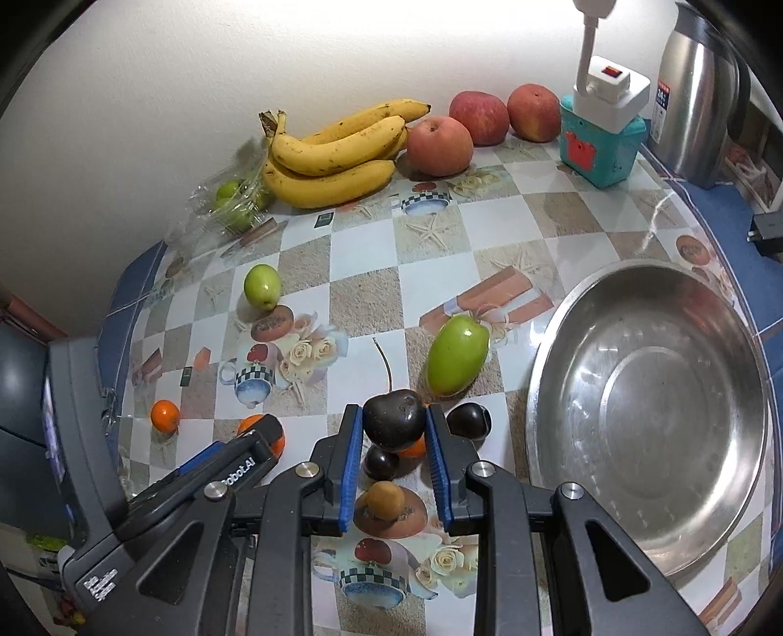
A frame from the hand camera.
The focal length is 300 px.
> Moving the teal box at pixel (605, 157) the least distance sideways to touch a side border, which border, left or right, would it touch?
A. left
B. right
B. right
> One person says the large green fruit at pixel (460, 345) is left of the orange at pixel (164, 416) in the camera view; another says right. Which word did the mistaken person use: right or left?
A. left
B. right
A. left
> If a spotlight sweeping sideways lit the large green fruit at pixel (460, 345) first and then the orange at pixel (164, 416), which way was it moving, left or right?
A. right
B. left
B. left
